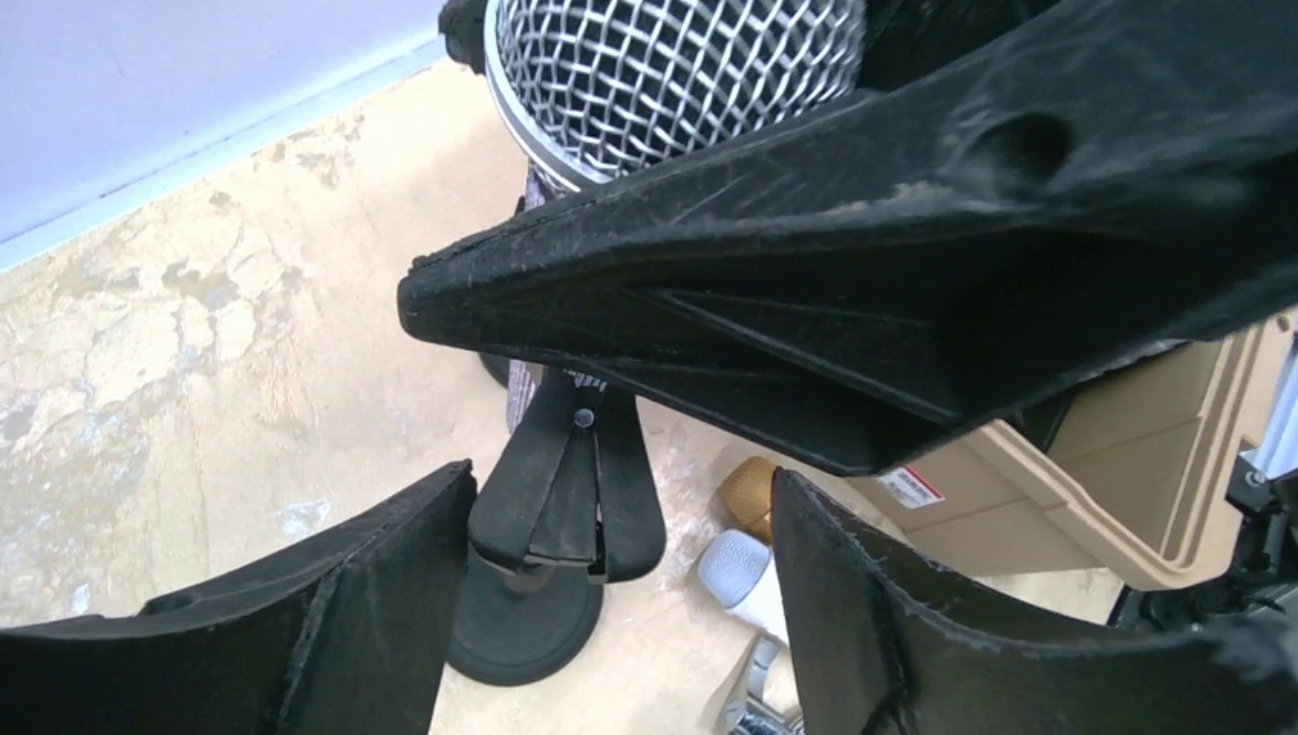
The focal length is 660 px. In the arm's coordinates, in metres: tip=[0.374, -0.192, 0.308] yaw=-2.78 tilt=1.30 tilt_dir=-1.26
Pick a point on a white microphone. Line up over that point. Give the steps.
White microphone: at (737, 562)
Spot straight below the gripper: (623, 481)
Offset right in the image ≈ 0.110 m
Offset up in the image ≈ 0.031 m, ignoring height (the point only appears below the landing spot because of the viewpoint)
Image right, in the arm's axes = (cos(yaw), sin(yaw)) = (cos(-2.78), sin(-2.78)) = (-0.935, -0.354)
Image up, in the arm's axes = (-sin(yaw), cos(yaw)) = (0.354, -0.935)
Move = offset right × image right + offset up × image up = 0.110 × (-0.935, -0.354) + 0.031 × (0.354, -0.935) = (-0.092, -0.068) m
Goal = tip + move = (0.374, -0.192) + (-0.092, -0.068) = (0.282, -0.260) m
Distance to move = √((-0.092)² + (-0.068)²) = 0.114 m
Lined up to begin with (within 0.02 m)? 0.114 ≥ 0.02, so no
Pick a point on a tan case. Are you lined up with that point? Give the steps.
Tan case: at (1174, 447)
Spot straight below the gripper: (623, 481)
Offset right in the image ≈ 0.350 m
Offset up in the image ≈ 0.087 m
Image right, in the arm's axes = (cos(yaw), sin(yaw)) = (cos(-2.78), sin(-2.78)) = (-0.935, -0.354)
Image up, in the arm's axes = (-sin(yaw), cos(yaw)) = (0.354, -0.935)
Move = offset right × image right + offset up × image up = 0.350 × (-0.935, -0.354) + 0.087 × (0.354, -0.935) = (-0.296, -0.205) m
Goal = tip + move = (0.374, -0.192) + (-0.296, -0.205) = (0.078, -0.397) m
Distance to move = √((-0.296)² + (-0.205)²) = 0.360 m
Lined up (within 0.02 m)? 0.360 ≥ 0.02, so no
